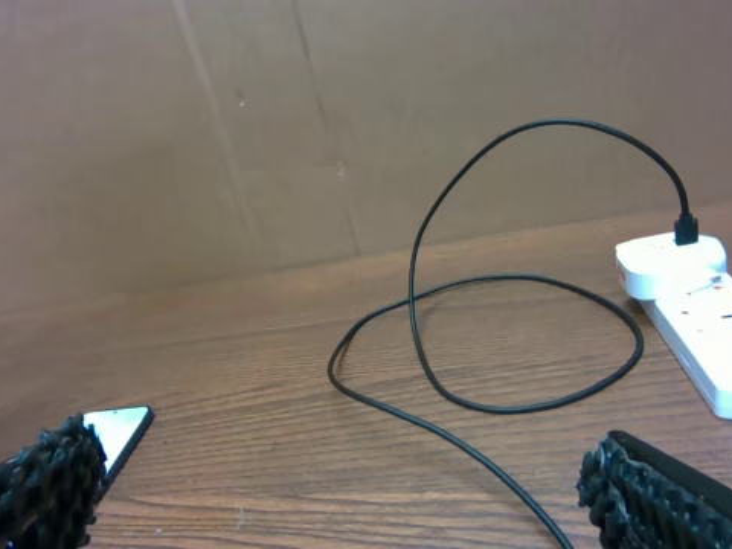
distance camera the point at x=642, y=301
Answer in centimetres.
roughly 40.0 cm
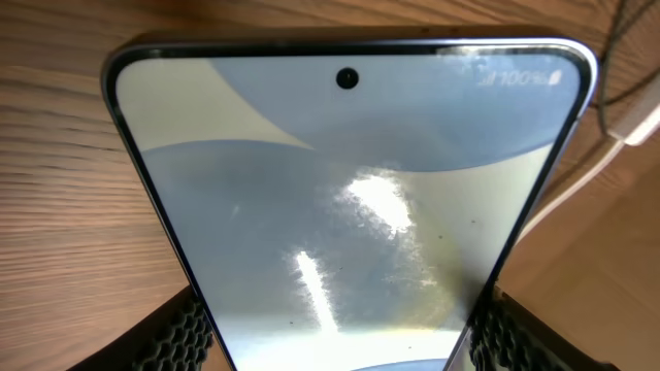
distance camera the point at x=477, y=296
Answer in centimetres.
roughly 8.3 cm
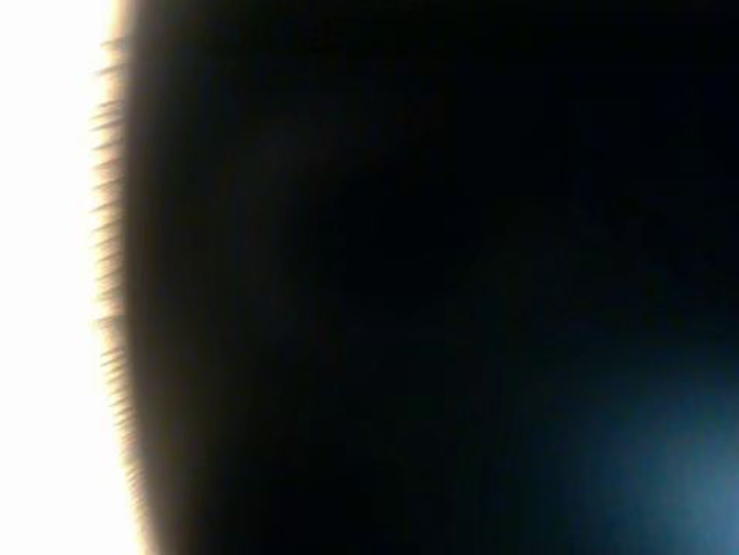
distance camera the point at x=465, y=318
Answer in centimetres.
roughly 7.8 cm
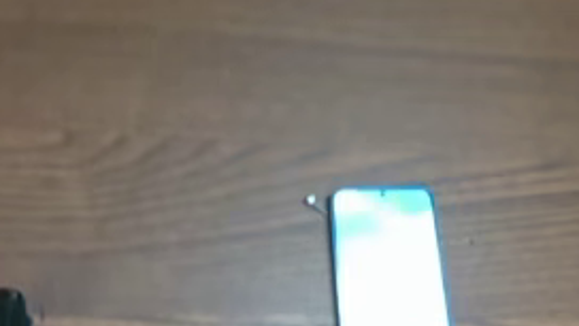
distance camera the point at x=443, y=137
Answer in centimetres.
roughly 52.3 cm
